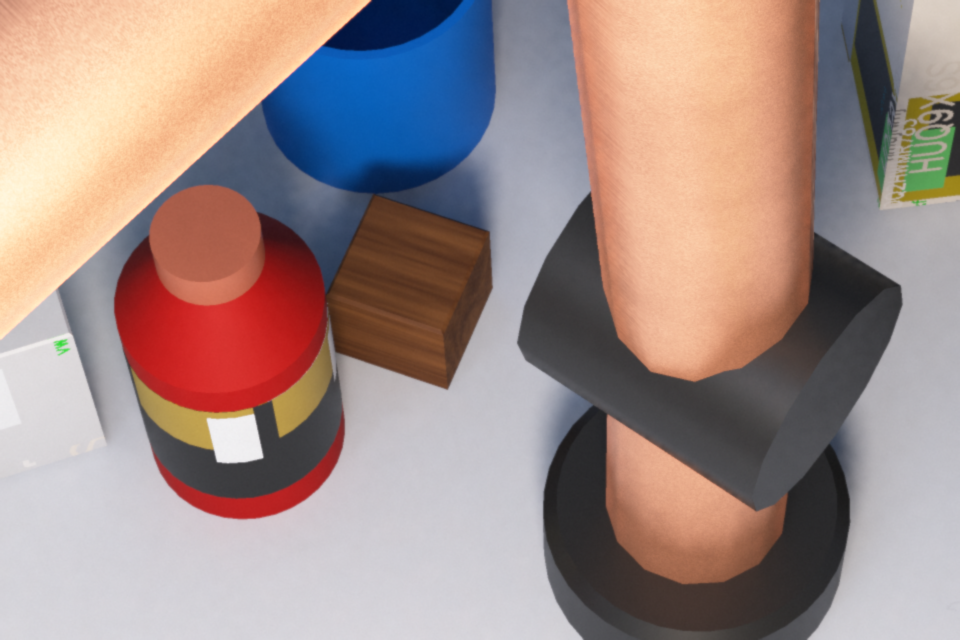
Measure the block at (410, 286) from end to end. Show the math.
Real span ≈ 5.0 cm
Endpoints: (383, 367), (435, 214)
Span in the image = √((435 - 383)² + (367 - 214)²) = 162 px
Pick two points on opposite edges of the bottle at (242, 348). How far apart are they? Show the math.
Real span ≈ 5.7 cm
Endpoints: (129, 372), (331, 331)
Span in the image = √((331 - 129)² + (372 - 331)²) = 206 px
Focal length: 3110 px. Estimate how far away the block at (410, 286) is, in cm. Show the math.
Depth = focal length × real span / span in the image = 3110 × 5.0 / 162 = 96.0 cm
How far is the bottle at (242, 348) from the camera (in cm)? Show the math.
Depth = focal length × real span / span in the image = 3110 × 5.7 / 206 = 86.1 cm
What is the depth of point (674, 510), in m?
0.834
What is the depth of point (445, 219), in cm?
92.9
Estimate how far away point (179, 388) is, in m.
0.854
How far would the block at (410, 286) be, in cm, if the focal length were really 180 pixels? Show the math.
Depth = focal length × real span / span in the image = 180 × 5.0 / 162 = 5.6 cm
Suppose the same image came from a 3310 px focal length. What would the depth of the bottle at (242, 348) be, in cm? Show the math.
Depth = focal length × real span / span in the image = 3310 × 5.7 / 206 = 91.6 cm
